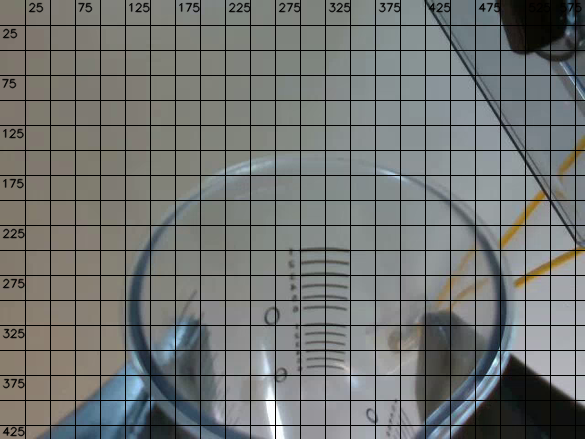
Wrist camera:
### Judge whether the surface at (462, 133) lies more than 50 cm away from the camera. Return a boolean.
true

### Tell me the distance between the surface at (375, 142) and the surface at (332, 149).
~7 cm

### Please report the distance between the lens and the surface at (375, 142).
~86 cm

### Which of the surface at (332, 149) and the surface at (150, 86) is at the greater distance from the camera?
the surface at (332, 149)

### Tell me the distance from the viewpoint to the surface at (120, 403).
~8 cm

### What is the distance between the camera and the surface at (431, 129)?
~85 cm

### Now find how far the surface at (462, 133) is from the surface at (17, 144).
~61 cm

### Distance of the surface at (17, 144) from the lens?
~61 cm

